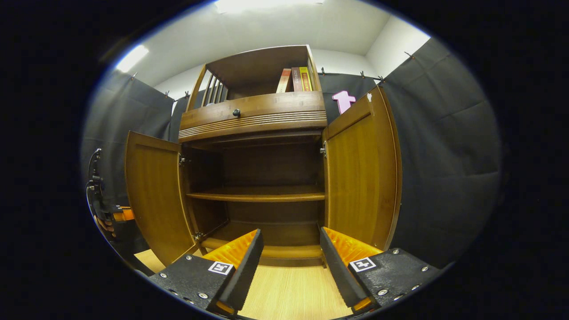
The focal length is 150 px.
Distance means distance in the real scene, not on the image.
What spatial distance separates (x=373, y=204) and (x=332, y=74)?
1.27 metres

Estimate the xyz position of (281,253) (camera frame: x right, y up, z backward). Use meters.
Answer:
(-0.019, -0.422, -0.480)

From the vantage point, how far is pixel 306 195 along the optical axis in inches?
18.09

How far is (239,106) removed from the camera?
442mm

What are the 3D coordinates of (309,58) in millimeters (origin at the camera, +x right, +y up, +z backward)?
(114, 568, -495)

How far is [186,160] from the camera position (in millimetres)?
488

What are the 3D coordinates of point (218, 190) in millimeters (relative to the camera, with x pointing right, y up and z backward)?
(-308, -144, -590)

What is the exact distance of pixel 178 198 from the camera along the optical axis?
417 millimetres

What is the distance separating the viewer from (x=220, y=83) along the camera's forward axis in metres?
0.79

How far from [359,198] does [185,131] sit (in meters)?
0.60

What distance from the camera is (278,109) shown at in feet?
1.41

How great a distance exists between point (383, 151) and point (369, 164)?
0.05 m

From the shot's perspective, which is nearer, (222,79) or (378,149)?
(378,149)

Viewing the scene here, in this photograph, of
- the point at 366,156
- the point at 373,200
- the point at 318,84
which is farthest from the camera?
the point at 318,84

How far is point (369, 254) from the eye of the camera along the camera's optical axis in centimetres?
7.4

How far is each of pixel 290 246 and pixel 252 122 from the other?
59.3cm

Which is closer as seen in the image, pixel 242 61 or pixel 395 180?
pixel 395 180

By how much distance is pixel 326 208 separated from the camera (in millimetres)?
428

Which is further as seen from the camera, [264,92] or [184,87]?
[184,87]

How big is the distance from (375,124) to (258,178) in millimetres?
721

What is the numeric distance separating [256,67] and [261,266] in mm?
1207

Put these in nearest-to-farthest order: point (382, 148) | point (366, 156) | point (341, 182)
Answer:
point (382, 148)
point (366, 156)
point (341, 182)

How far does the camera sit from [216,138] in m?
0.44
